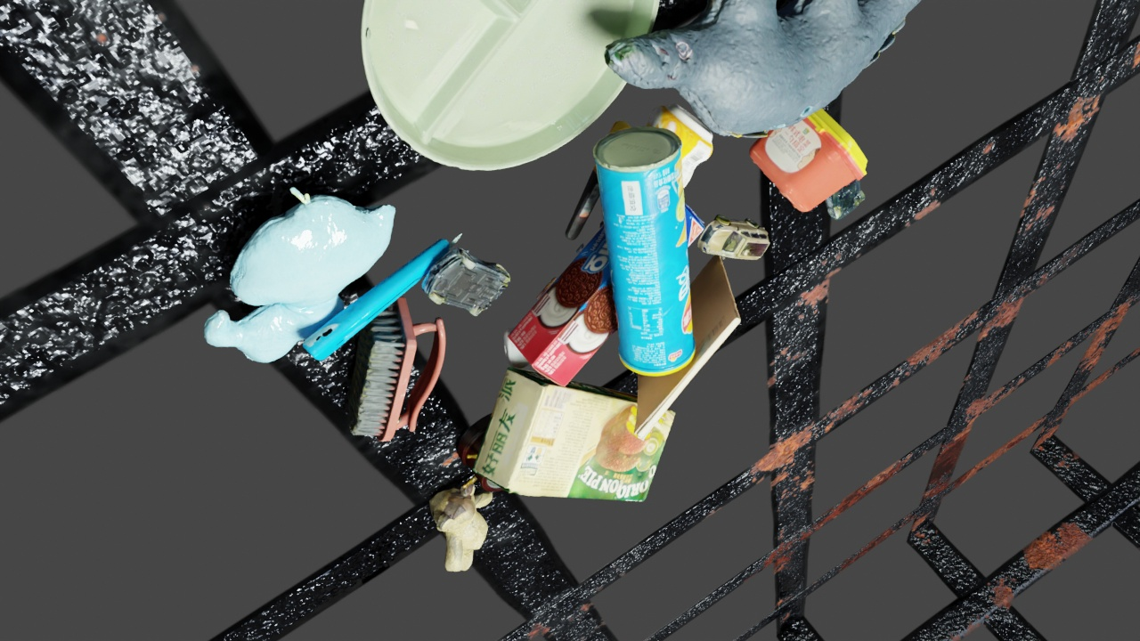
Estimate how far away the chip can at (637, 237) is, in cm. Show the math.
Edge pixels: (636, 127), (652, 376)
Actual size parallel to the image plane ≈ 21.3 cm
Apparent size = sqrt((652 - 636)^2 + (376 - 127)^2) = 250 px
Focal length ≈ 820 px
Depth = focal length * actual size / apparent size = 820 * 21.3 / 250 = 69.9 cm
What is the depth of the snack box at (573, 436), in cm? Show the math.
Edge pixels: (488, 424), (659, 462)
Actual size parallel to the image plane ≈ 18.9 cm
Apparent size = sqrt((659 - 488)^2 + (462 - 424)^2) = 175 px
Depth = focal length * actual size / apparent size = 820 * 18.9 / 175 = 88.6 cm
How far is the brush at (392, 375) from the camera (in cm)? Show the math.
Edge pixels: (404, 298), (371, 437)
Actual size parallel to the image plane ≈ 12.7 cm
Apparent size = sqrt((404 - 371)^2 + (437 - 298)^2) = 143 px
Depth = focal length * actual size / apparent size = 820 * 12.7 / 143 = 72.8 cm
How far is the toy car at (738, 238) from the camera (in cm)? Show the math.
Edge pixels: (700, 235), (768, 246)
Actual size parallel to the image plane ≈ 7.5 cm
Apparent size = sqrt((768 - 700)^2 + (246 - 235)^2) = 69 px
Depth = focal length * actual size / apparent size = 820 * 7.5 / 69 = 89.1 cm
